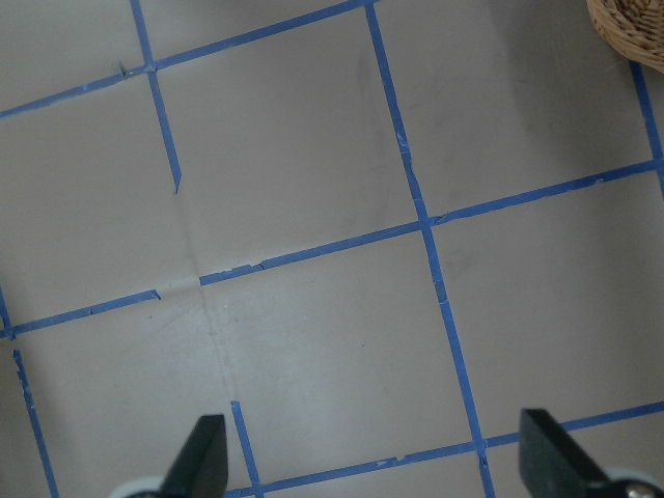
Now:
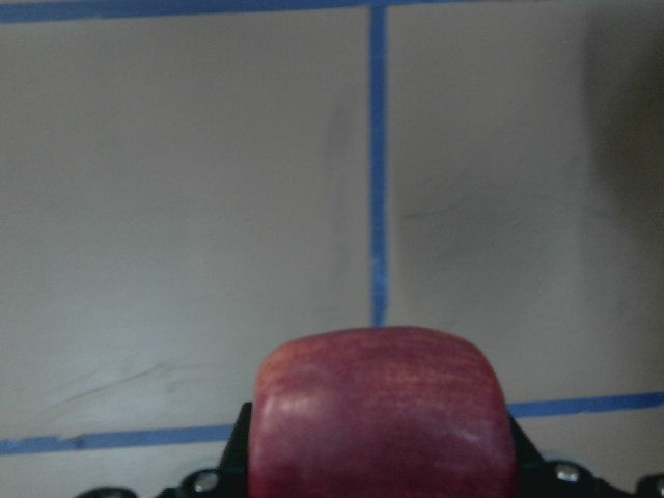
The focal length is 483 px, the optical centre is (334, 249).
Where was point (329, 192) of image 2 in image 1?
[366, 104]
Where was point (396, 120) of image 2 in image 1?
[394, 57]
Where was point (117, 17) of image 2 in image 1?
[243, 41]
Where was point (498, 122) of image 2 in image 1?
[450, 45]
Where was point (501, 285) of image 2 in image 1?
[473, 133]
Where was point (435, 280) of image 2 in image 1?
[434, 139]
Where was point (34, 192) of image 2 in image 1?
[217, 139]
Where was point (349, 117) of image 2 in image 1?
[368, 62]
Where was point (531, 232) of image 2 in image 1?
[483, 100]
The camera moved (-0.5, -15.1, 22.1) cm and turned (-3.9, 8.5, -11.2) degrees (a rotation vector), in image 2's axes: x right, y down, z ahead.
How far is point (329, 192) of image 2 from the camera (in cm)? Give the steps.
In image 1: (366, 104)
Lens distortion: small
Without the rotation = (366, 104) rotated by (3.9, -8.5, 11.2) degrees = (326, 70)
Disparity in y = 70 − 192 = -122 px
Pixels from centre = 70 − 249 = -179 px
Depth = (focal length × move down − pixels from centre × move ahead) ÷ disparity = (483 × (-15.1) − (-179) × 22.1) ÷ (-122) = (-7293.3 − (-3955.9)) ÷ (-122) = -3337.4 ÷ (-122) = 27.4 cm
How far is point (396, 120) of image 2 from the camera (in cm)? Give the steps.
In image 1: (394, 57)
Lens distortion: small
Without the rotation = (394, 57) rotated by (3.9, -8.5, 11.2) degrees = (363, 30)
Disparity in y = 30 − 120 = -90 px
Pixels from centre = 30 − 249 = -219 px
Depth = (focal length × move down − pixels from centre × move ahead) ÷ disparity = (483 × (-15.1) − (-219) × 22.1) ÷ (-90) = (-7293.3 − (-4839.9)) ÷ (-90) = -2453.4 ÷ (-90) = 27.3 cm
